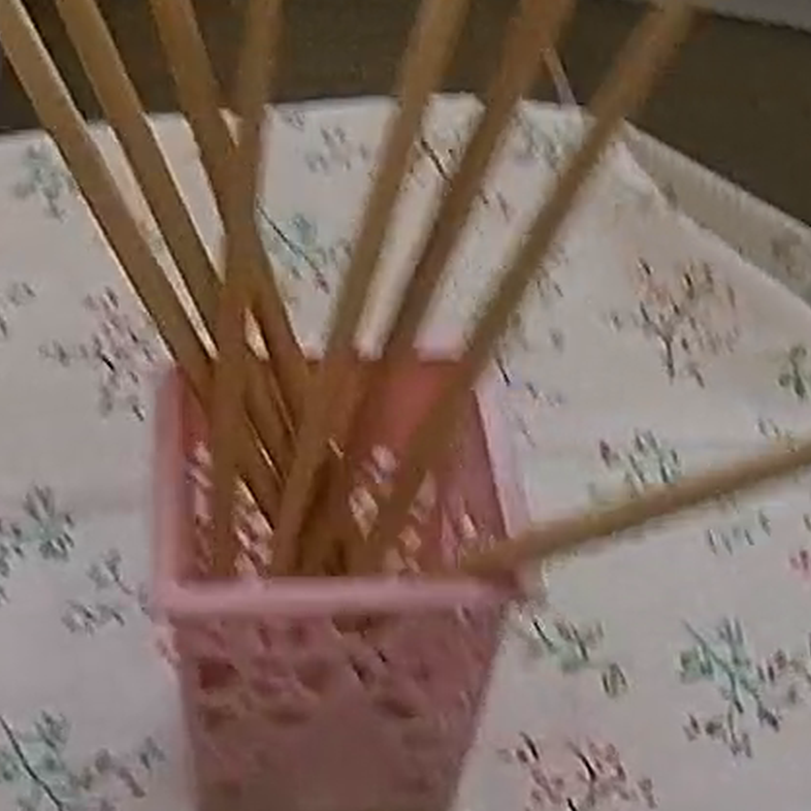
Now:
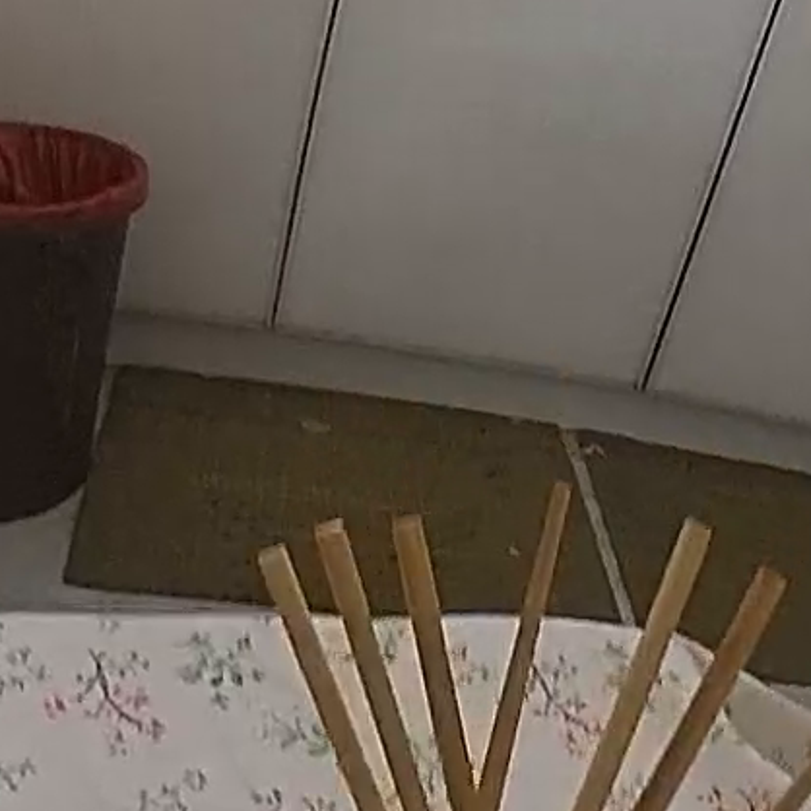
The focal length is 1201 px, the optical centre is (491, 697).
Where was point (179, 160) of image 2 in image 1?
out of view
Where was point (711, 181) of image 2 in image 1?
out of view
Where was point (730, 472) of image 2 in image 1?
[706, 24]
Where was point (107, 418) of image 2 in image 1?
hidden
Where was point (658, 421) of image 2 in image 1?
out of view
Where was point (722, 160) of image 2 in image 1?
out of view
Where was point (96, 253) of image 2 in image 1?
out of view
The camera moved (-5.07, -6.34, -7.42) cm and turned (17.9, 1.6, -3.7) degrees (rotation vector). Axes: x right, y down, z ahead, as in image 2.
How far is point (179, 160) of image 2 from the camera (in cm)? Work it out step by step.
Same point in image 1: out of view, so can't triangulate
Depth ≈ 104.3 cm
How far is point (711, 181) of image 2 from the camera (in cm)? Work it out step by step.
Same point in image 1: out of view, so can't triangulate
Depth ≈ 111.4 cm
